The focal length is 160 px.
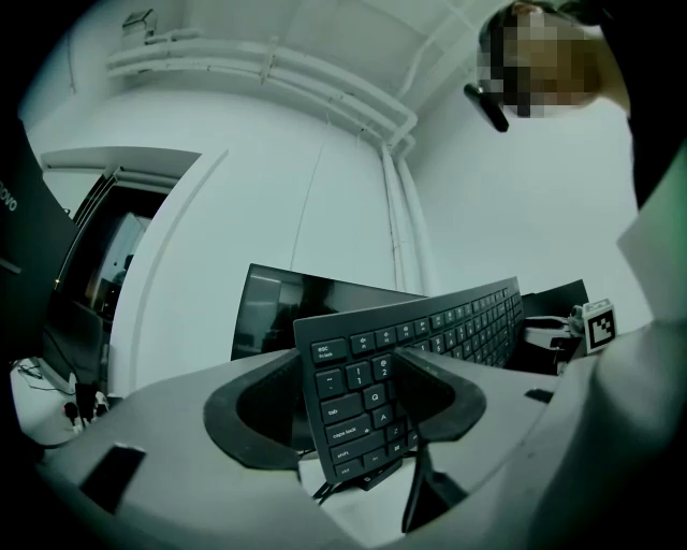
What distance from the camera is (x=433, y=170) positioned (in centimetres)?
127.7

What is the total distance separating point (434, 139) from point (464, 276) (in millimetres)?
1521

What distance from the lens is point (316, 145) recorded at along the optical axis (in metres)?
0.921

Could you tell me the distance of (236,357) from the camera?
24.2 cm

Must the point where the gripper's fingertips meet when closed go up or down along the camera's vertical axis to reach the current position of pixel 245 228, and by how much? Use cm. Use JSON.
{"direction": "up", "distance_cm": 22.2}

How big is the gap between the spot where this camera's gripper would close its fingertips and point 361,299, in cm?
28.4

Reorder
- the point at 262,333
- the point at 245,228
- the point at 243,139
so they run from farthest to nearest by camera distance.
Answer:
the point at 243,139
the point at 245,228
the point at 262,333

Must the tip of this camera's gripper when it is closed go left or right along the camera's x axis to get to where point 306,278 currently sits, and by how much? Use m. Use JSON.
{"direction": "left", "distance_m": 0.097}

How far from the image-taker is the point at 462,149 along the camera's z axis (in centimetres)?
100.4

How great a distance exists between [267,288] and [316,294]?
103 mm

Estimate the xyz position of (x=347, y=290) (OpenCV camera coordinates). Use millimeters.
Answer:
(2, 42, 385)

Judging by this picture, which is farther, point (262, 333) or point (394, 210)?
point (394, 210)

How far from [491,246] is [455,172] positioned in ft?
2.399

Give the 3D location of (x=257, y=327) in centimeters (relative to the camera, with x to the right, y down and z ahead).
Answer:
(-16.9, 10.3, 27.6)

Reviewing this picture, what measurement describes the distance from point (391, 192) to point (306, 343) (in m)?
1.169

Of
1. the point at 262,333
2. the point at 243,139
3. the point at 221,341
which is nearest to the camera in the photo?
the point at 262,333

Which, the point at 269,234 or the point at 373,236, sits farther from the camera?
the point at 373,236

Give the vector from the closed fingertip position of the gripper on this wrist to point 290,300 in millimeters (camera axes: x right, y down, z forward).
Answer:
(-124, 3, 212)

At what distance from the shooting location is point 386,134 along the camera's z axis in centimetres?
124.2

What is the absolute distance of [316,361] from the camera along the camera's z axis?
79 millimetres

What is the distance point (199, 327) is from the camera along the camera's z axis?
37.0 cm

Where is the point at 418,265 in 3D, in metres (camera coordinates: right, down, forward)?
(0.429, -0.042, 0.923)

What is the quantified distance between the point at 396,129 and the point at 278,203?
133.8 cm

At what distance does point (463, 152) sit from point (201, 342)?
6.461 feet

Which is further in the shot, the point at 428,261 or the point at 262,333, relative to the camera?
the point at 428,261

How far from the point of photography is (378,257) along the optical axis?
81.2 centimetres

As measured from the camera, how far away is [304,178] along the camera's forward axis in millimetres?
765
